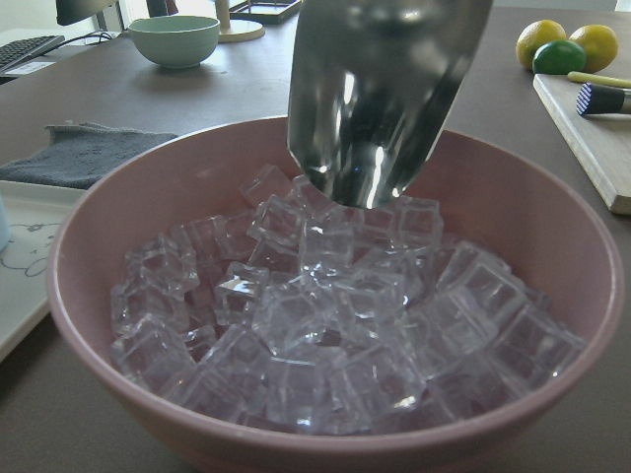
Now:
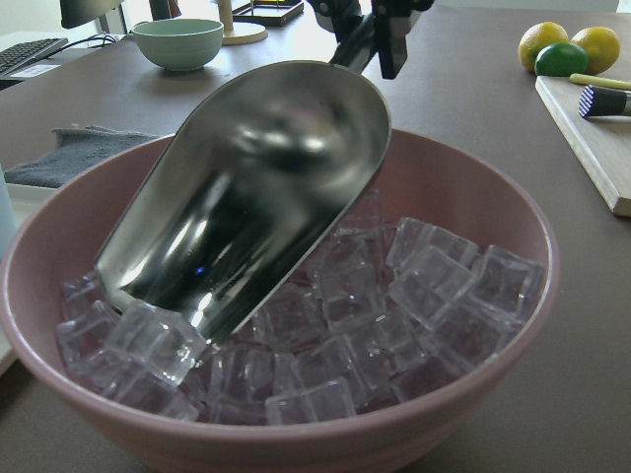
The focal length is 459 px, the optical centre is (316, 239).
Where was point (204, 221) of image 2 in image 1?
moved
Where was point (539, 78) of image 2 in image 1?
[537, 76]
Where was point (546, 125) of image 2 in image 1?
[544, 123]
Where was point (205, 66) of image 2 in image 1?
[202, 63]
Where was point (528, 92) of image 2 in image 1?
[526, 90]
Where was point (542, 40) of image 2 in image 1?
[540, 38]
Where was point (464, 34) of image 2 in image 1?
hidden
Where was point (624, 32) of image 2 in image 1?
[623, 30]
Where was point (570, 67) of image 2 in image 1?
[568, 65]
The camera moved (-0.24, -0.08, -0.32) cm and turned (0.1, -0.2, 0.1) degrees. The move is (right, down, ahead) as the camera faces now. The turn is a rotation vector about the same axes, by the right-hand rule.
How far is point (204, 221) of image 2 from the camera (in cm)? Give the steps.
Same point in image 1: it moved, so can't triangulate
Depth by eye ≈ 20.8 cm
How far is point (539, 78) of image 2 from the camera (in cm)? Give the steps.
Same point in image 1: (537, 76)
Lens distortion: small
Without the rotation = (537, 76) rotated by (-0.1, 0.2, -0.1) degrees = (539, 76)
Shift in y = 76 - 78 = -2 px, too small to triangulate
Depth by eye ≈ 59.7 cm
